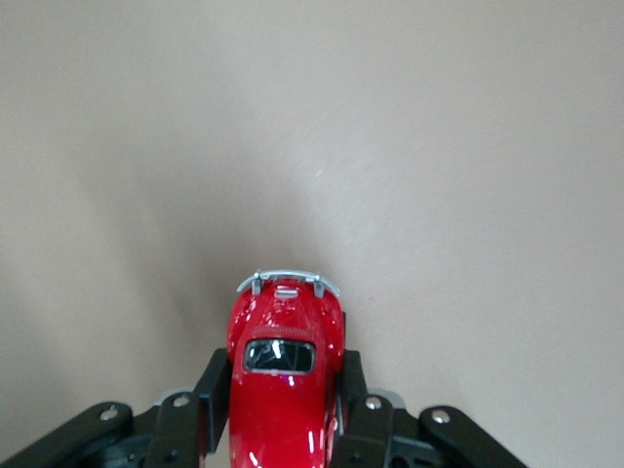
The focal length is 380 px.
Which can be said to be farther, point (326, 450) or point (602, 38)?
point (602, 38)

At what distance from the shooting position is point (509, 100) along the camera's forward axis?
0.229m

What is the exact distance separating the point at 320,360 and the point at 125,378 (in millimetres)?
159

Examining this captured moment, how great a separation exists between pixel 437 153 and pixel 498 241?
0.066 m

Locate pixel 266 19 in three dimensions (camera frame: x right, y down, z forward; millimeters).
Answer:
(-28, -127, 221)

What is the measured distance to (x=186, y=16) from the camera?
0.218 metres

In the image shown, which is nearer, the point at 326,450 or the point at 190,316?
the point at 326,450

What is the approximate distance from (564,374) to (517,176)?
0.426 feet

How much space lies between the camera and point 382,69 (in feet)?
0.737

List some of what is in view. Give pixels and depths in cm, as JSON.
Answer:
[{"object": "toy", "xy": [286, 381], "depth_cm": 12.3}]

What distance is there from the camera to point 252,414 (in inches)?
4.88

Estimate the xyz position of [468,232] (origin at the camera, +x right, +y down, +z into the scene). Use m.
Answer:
(0.095, -0.002, 0.231)

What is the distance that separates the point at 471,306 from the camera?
234 millimetres

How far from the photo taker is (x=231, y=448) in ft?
0.425

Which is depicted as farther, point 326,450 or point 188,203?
point 188,203

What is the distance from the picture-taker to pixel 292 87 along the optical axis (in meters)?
0.223

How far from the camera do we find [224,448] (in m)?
0.230

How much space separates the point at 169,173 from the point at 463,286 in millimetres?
191
